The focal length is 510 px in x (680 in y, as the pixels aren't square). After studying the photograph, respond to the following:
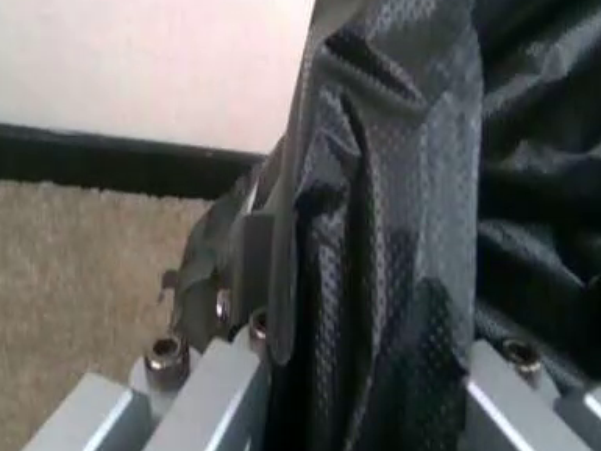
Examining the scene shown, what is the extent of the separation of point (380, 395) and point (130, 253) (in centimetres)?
43.8

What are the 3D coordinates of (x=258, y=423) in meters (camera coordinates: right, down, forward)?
(-0.007, 0.025, 0.087)

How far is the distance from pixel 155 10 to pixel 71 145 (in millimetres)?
136

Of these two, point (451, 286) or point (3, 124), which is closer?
point (451, 286)

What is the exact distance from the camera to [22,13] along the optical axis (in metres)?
0.378

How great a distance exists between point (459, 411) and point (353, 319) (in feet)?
0.065

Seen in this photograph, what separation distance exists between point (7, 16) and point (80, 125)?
99mm

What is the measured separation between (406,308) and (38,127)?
1.493 ft

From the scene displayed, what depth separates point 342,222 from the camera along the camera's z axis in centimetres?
8.3

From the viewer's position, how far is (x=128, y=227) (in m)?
0.494

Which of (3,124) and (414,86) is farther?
(3,124)

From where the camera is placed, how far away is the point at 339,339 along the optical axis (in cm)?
8.3

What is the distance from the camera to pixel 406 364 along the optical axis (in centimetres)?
8.1

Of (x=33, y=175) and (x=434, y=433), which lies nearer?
(x=434, y=433)

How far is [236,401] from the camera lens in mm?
78

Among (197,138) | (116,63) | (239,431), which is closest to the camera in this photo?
(239,431)

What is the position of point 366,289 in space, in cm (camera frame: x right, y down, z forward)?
(1.0, 0.7, 8.0)

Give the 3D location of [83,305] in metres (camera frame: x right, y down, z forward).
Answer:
(-0.192, 0.053, 0.436)

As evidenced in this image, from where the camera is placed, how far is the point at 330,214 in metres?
0.083

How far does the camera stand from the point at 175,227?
0.516 metres

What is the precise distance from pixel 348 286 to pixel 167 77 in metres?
0.403

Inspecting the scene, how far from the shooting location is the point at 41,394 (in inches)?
15.13

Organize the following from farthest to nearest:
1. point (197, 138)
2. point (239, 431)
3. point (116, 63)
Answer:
point (197, 138)
point (116, 63)
point (239, 431)
